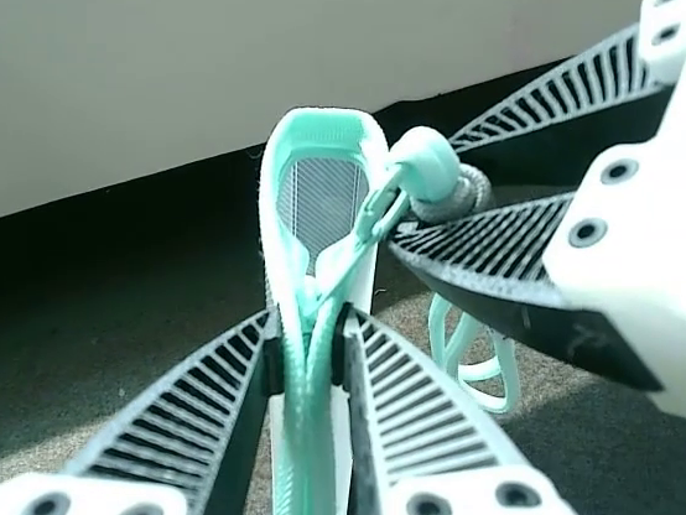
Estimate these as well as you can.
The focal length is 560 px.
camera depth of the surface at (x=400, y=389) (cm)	10.3
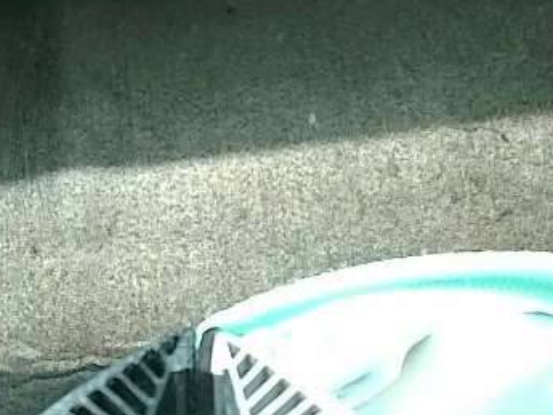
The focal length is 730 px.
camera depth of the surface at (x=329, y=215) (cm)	28.6
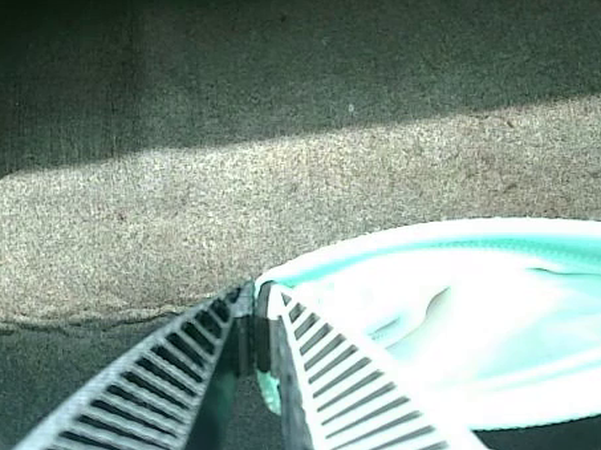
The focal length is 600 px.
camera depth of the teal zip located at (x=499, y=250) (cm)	17.6
